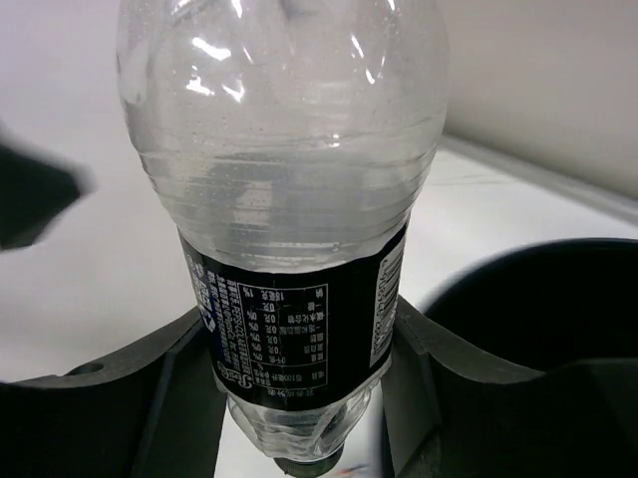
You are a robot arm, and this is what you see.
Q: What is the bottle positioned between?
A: The bottle is between the two black fingers of the gripper.
Q: Please compute the straight-line distance between the bottle @ column 289, row 199 and the surface at column 167, row 309.
A: Roughly 70.8 centimeters.
Q: From the camera, how far is the bottle @ column 289, row 199?
A: Roughly 7.3 centimeters.
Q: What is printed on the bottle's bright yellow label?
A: The label on the bottle is not yellow; it is black with white printed text.
Q: Which has the larger distance to the camera, the surface at column 222, row 158 or the surface at column 167, row 309?
A: The surface at column 167, row 309.
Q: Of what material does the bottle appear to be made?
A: Clear plastic
